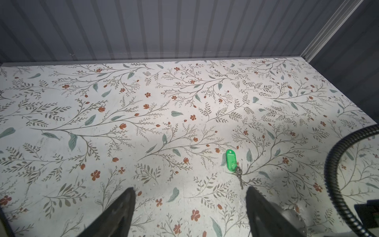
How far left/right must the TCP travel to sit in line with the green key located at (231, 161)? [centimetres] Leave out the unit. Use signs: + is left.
-9.6
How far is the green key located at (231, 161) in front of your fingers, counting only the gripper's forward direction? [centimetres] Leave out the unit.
16.4
